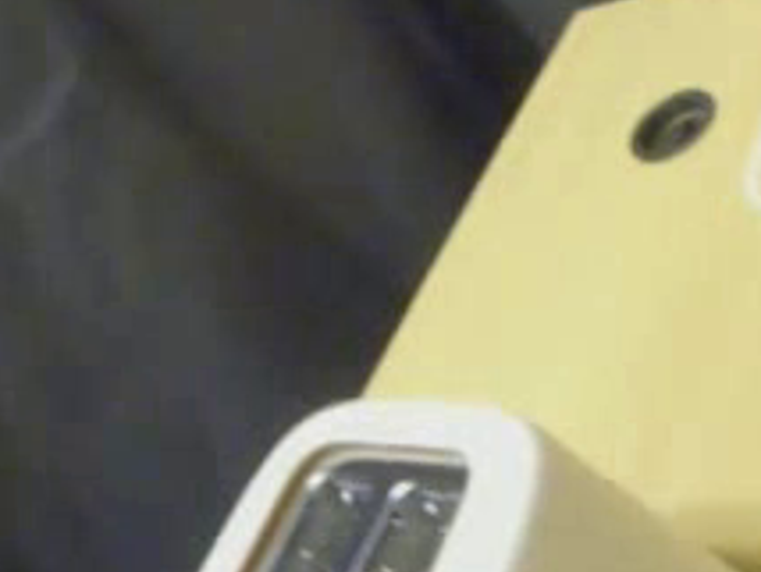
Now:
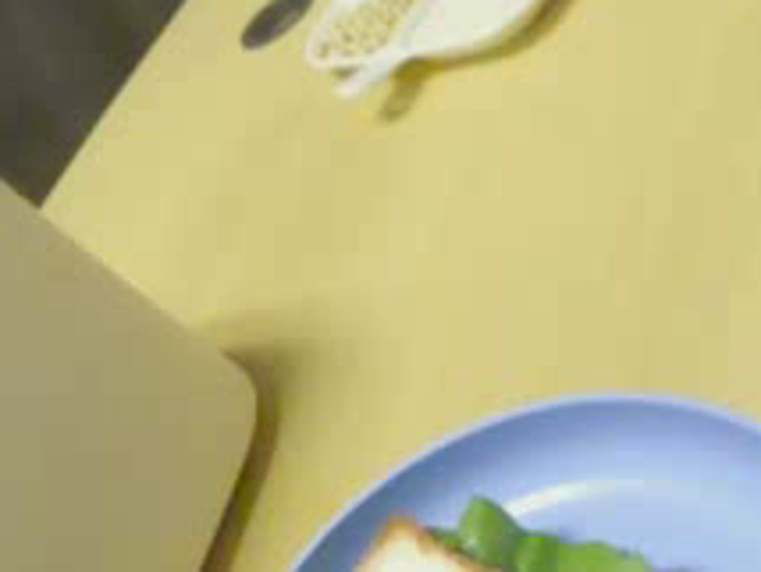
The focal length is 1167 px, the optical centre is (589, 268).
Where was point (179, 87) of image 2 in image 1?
[564, 200]
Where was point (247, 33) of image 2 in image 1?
[637, 140]
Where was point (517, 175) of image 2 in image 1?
out of view
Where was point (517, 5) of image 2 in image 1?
out of view
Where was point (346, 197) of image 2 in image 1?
out of view
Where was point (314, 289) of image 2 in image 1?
out of view
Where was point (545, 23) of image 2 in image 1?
out of view
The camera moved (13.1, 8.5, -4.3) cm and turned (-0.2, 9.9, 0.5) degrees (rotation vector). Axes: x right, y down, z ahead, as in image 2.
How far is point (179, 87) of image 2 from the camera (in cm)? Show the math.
Same point in image 1: (564, 200)
Lens distortion: too large to triangulate
Depth by eye ≈ 71.0 cm
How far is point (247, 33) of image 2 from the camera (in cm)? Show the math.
Same point in image 1: (637, 140)
Lens distortion: too large to triangulate
Depth by eye ≈ 70.5 cm
